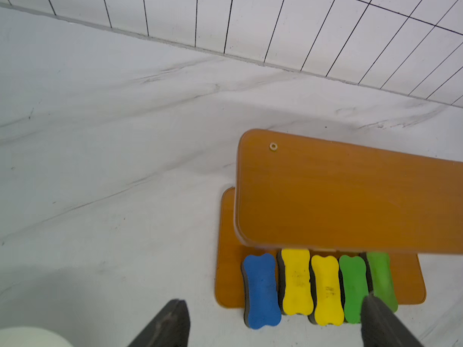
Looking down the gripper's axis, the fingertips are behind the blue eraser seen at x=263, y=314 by 11 centimetres.
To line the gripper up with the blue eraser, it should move 0 centimetres to the left and 17 centimetres down.
